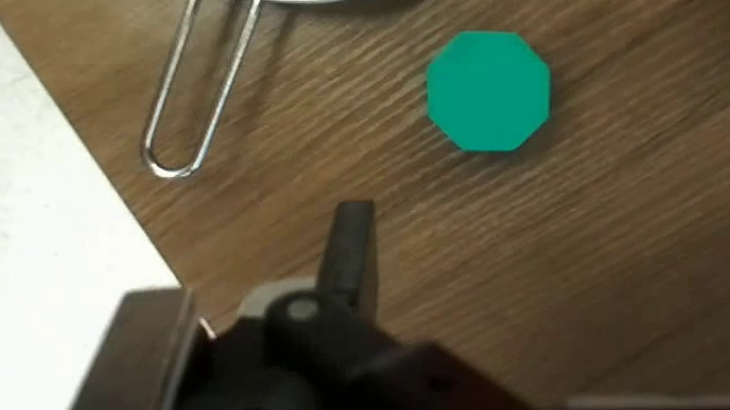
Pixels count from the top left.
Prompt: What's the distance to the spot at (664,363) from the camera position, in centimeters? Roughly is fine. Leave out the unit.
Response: 29

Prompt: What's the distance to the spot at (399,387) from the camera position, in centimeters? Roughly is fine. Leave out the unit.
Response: 9

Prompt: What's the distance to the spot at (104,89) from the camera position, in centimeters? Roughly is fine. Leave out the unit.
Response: 30

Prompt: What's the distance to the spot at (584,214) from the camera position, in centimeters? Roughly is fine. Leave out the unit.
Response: 28

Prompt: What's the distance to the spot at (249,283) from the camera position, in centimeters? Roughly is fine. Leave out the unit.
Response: 31

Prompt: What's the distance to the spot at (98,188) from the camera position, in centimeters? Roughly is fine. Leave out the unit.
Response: 105

